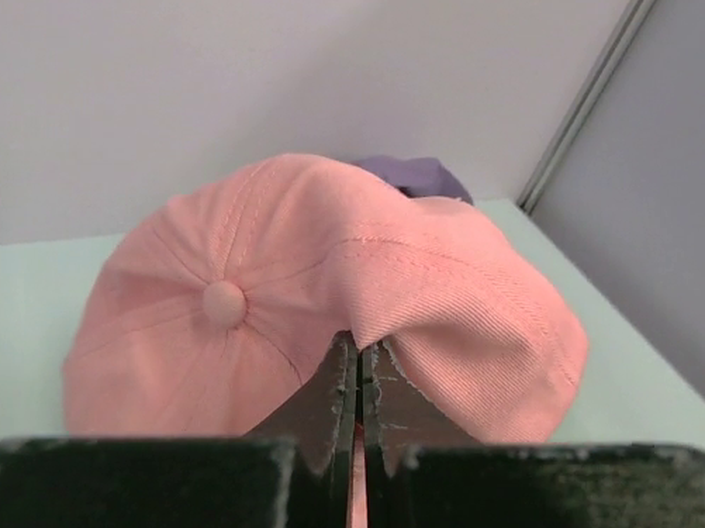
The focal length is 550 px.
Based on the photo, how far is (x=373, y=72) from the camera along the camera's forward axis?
724mm

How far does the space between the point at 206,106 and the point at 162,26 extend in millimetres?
105

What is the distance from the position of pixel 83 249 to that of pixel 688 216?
87.4cm

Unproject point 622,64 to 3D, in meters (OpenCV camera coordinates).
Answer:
(0.448, -0.331, 0.902)

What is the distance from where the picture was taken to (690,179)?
0.832 m

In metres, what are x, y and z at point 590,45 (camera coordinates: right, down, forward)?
(0.381, -0.349, 0.873)

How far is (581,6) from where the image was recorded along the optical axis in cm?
80.6

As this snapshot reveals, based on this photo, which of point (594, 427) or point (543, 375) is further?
point (594, 427)

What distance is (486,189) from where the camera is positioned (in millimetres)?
1025

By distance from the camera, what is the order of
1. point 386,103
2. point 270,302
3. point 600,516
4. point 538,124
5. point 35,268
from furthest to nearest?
point 538,124
point 386,103
point 35,268
point 270,302
point 600,516

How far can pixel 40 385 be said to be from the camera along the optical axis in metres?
0.547

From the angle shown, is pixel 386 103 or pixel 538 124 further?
pixel 538 124

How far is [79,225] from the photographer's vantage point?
27.18 inches

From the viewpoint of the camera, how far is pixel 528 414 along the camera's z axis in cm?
16.2

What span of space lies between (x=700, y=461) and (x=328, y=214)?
0.428 ft

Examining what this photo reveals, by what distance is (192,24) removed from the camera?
57.9 centimetres

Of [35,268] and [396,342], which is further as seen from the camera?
[35,268]

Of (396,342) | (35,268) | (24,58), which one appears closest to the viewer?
(396,342)

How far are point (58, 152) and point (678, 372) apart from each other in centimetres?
94.4

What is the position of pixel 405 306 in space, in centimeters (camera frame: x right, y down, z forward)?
(1.4, 1.1, 13.8)

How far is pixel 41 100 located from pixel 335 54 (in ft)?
1.082

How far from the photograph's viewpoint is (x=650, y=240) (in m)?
0.896

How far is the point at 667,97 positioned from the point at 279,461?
990 mm
